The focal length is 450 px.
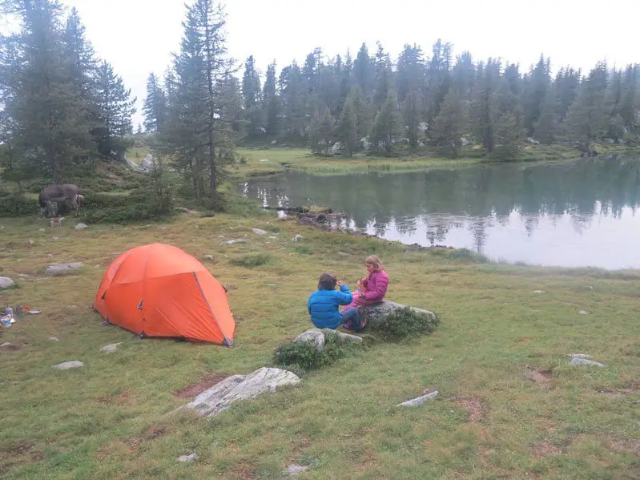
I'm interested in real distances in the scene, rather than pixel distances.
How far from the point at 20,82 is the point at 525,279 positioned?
30.9 m

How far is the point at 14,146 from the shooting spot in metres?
28.6

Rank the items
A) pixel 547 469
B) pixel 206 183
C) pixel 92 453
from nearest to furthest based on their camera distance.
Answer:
pixel 547 469, pixel 92 453, pixel 206 183

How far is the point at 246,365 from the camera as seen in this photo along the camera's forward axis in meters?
8.95

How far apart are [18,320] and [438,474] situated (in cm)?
1144

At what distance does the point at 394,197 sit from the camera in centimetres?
4425

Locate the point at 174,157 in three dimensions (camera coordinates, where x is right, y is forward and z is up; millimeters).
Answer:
(-13574, 41781, 7682)

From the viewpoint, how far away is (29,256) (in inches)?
729

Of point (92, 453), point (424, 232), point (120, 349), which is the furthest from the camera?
point (424, 232)

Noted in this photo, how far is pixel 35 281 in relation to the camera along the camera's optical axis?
1501 centimetres

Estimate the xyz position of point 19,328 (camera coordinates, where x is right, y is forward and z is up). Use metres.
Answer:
(-7.53, 11.24, -2.23)

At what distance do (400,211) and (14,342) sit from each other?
30178mm

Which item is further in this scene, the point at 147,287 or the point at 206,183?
the point at 206,183

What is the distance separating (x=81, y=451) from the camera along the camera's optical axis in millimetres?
6168

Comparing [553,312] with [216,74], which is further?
[216,74]

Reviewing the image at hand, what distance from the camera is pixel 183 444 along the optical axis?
5.97 meters

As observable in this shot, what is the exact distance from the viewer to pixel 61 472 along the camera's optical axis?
5.71m

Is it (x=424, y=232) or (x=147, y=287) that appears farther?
(x=424, y=232)

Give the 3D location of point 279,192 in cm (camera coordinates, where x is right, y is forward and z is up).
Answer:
(-435, 4872, 513)

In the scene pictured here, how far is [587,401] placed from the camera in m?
6.27

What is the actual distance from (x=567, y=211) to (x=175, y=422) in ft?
116

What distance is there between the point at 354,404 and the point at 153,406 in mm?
3345

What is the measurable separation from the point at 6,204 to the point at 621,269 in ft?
104
